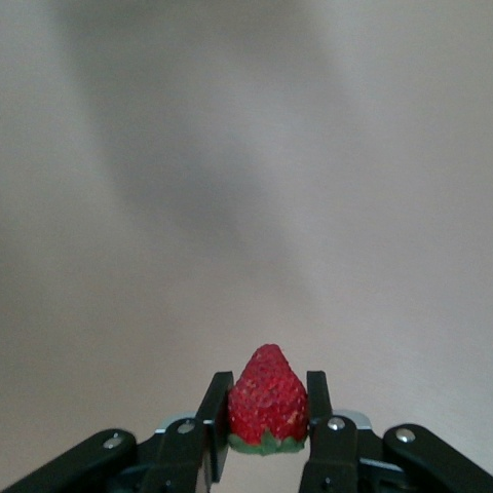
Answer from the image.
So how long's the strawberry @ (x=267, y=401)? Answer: At its longest, the strawberry @ (x=267, y=401) measures roughly 1.6 in.
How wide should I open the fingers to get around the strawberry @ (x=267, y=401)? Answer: The strawberry @ (x=267, y=401) is roughly 1.1 in across.
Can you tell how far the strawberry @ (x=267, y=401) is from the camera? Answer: In camera coordinates, the strawberry @ (x=267, y=401) has a depth of 5.4 in.
